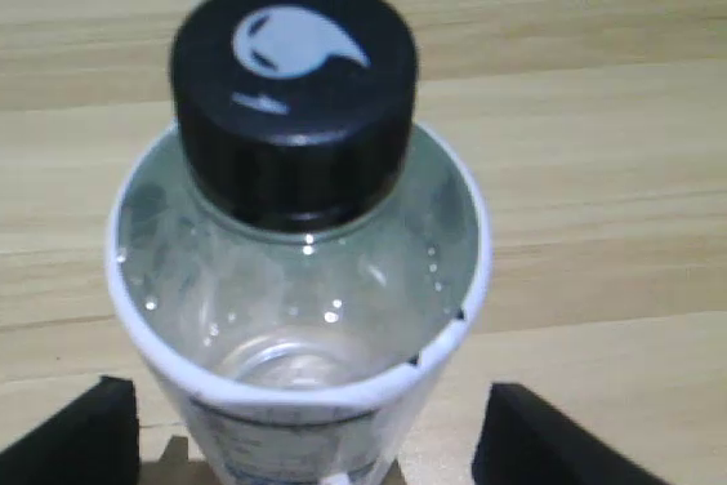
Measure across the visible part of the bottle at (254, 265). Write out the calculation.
Actual span: about 6.2 cm
Endpoints: (124, 321), (468, 174)
Span in pixels = sqrt((468 - 124)^2 + (321 - 174)^2) = 374 px
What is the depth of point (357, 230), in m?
0.09
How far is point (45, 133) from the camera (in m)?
0.31
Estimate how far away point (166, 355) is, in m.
0.10
